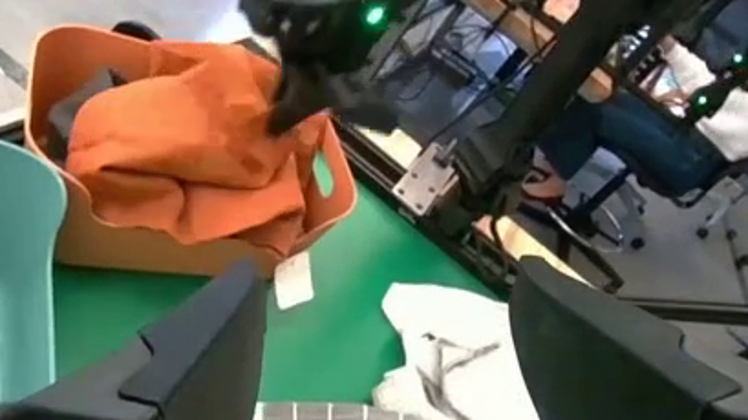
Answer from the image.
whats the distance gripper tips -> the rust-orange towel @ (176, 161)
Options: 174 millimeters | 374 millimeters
374 millimeters
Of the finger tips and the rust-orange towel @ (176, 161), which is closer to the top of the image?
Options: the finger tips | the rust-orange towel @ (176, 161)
the rust-orange towel @ (176, 161)
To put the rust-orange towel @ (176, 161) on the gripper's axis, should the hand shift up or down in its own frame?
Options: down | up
down
